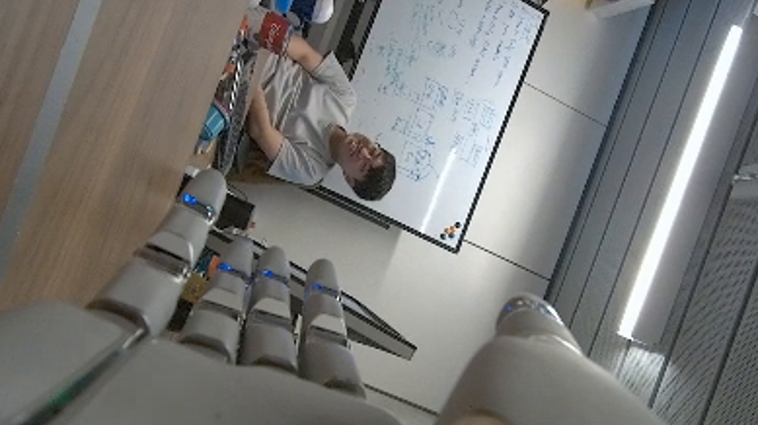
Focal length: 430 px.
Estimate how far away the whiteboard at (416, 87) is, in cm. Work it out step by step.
Physical span ~ 70.5 cm
Opposite edges: (358, 66), (504, 120)
Apparent span = sqrt((504 - 358)**2 + (120 - 66)**2) = 156 px
Distance = focal length * physical span / apparent span = 430 * 70.5 / 156 = 194.3 cm
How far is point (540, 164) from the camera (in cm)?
223.6
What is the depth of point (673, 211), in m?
1.611
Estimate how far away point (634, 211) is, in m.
1.930
